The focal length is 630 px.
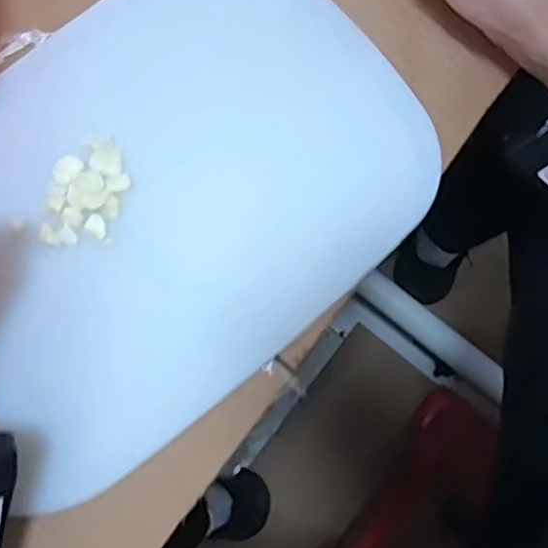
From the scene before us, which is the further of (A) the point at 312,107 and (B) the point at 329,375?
(B) the point at 329,375

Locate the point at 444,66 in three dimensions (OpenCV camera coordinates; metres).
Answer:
(0.099, -0.121, 0.354)

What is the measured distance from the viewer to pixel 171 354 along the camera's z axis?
32.5 centimetres

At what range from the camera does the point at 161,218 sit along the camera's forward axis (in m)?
0.33

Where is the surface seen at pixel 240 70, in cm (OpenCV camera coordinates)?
(-1.9, -11.5, 34.7)

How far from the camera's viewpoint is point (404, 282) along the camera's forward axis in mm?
1090

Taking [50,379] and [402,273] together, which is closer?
[50,379]

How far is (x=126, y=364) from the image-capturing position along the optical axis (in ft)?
1.07

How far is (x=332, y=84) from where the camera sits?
34.6 cm

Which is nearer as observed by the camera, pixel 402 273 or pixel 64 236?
pixel 64 236

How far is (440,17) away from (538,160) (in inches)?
4.07

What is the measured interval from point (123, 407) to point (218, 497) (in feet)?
2.23

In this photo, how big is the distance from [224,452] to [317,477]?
0.78m

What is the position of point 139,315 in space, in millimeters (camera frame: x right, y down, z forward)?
(-68, 20, 327)

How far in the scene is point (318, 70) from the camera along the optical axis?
34.7cm

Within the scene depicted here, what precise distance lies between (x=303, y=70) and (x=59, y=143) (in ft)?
0.46

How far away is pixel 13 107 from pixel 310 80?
0.541ft

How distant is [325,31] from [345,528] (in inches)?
34.56

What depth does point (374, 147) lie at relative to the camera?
0.34 meters

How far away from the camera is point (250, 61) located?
0.35m

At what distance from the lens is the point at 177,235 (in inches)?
13.10
